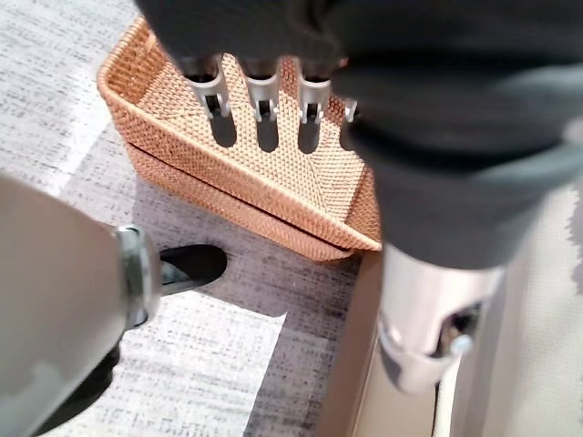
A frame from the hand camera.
> what is distance of point (404, 420) to the camera
Measure in centimetres.
30.0 centimetres
> Range to point (417, 246)? Measure in centimetres.
8.0 centimetres
> How far from the camera would you say point (318, 270) is? Measure in centimetres.
54.7 centimetres
